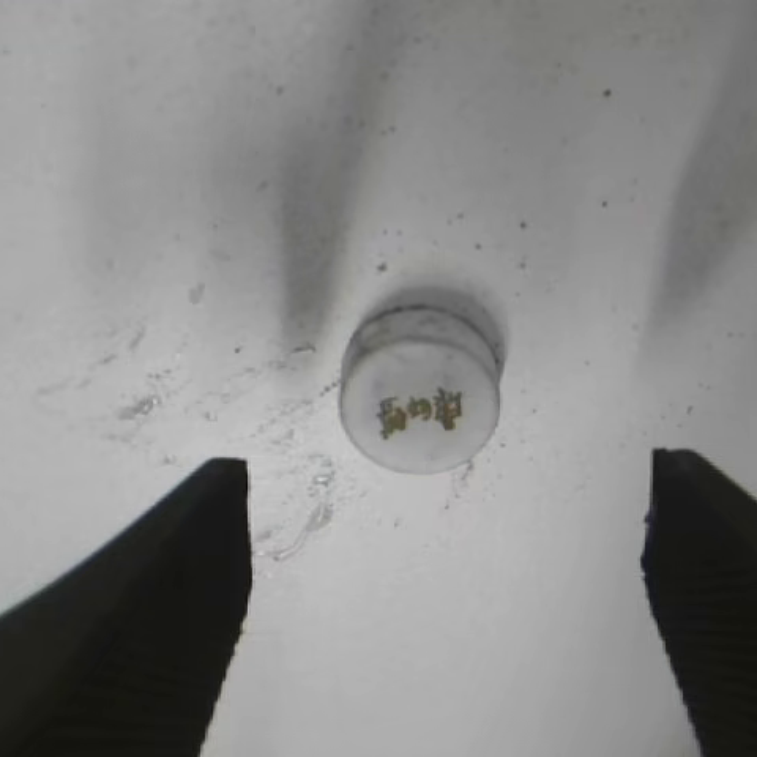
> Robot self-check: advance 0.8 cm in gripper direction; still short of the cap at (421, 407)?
Yes
